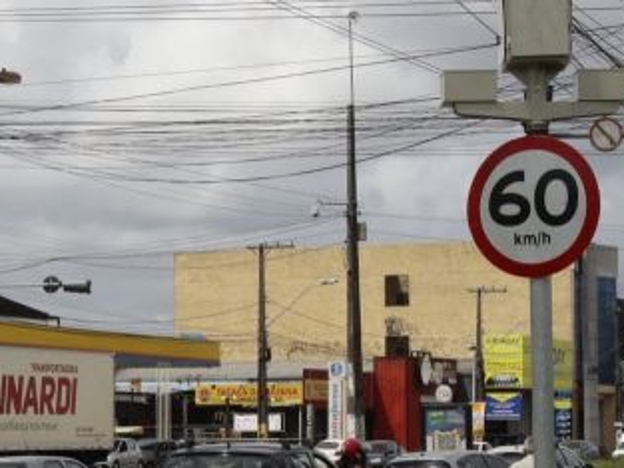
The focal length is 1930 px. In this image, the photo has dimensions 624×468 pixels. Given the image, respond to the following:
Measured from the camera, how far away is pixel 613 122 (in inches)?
1106

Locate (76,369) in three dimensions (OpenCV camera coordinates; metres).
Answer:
(-6.64, 3.83, 54.18)

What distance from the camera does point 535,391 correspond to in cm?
967

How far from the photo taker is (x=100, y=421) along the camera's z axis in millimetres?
55261

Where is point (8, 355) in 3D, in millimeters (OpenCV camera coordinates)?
(-8025, 3218, 50720)

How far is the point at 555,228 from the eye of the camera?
949 centimetres

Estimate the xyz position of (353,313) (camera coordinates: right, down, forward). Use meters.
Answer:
(1.03, 1.98, 47.94)

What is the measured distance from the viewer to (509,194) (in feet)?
31.3

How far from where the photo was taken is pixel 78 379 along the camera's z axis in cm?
5433

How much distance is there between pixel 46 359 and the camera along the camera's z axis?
52120 mm

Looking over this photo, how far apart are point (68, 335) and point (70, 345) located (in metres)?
0.36

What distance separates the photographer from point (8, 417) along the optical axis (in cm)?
5057

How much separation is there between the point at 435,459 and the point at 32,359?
2244cm

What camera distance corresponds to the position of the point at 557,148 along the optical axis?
376 inches
